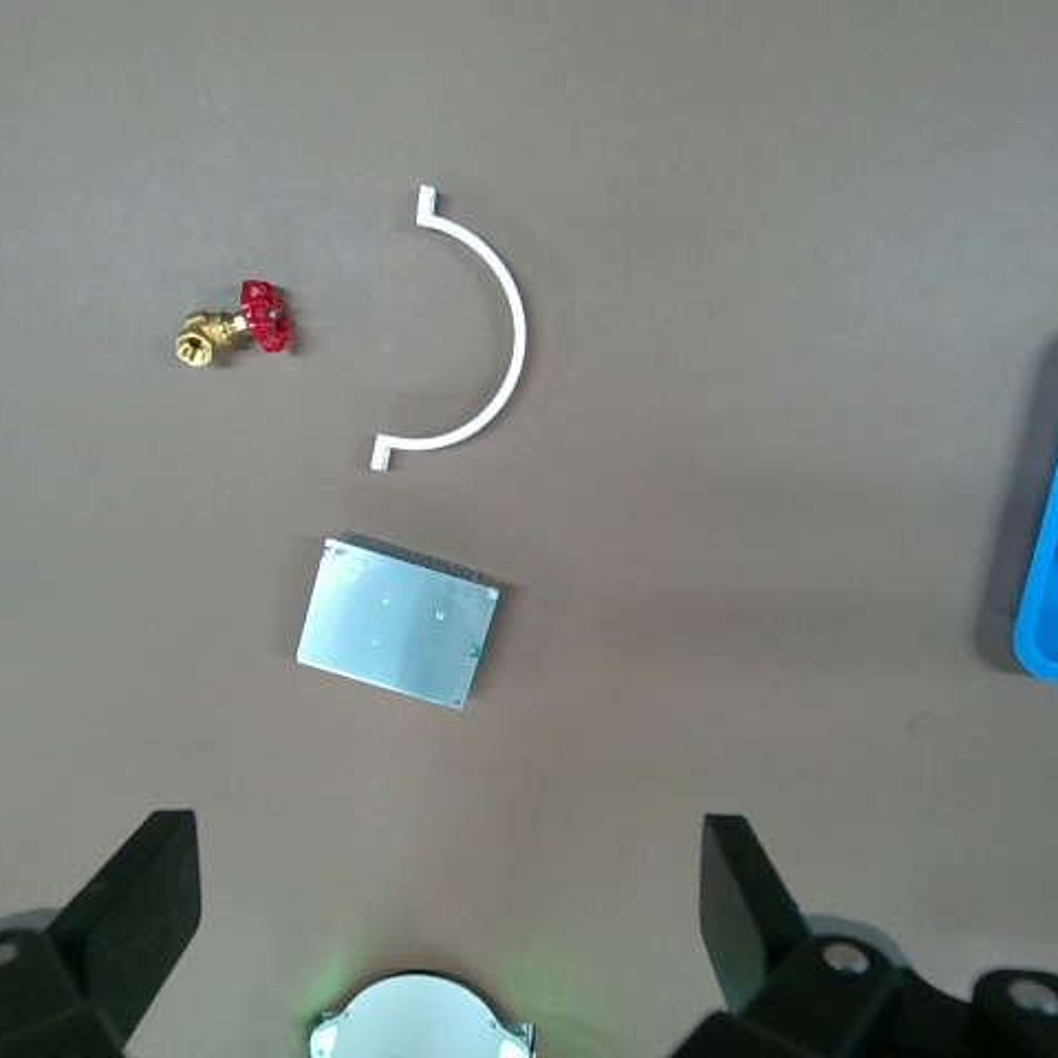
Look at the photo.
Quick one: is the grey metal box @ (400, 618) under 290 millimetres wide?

Yes.

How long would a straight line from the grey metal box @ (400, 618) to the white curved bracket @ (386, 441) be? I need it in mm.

128 millimetres.

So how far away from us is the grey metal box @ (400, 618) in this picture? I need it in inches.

25 inches.

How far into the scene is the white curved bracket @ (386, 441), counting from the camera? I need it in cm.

61 centimetres.

